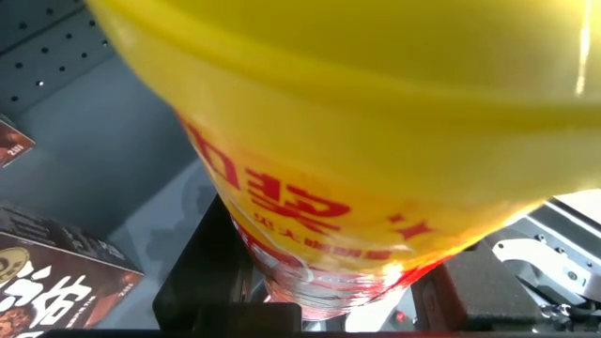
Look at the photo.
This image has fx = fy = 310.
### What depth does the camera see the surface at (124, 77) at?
32.5 centimetres

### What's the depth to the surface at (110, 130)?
29.6 centimetres

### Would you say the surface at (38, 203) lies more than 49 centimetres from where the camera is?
No

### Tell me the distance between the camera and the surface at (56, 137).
29.0 centimetres

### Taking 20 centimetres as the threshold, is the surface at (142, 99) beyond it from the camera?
Yes

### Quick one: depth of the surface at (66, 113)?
30.2 centimetres

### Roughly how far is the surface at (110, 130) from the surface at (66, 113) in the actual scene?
5.1 centimetres

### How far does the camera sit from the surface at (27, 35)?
27.0 centimetres

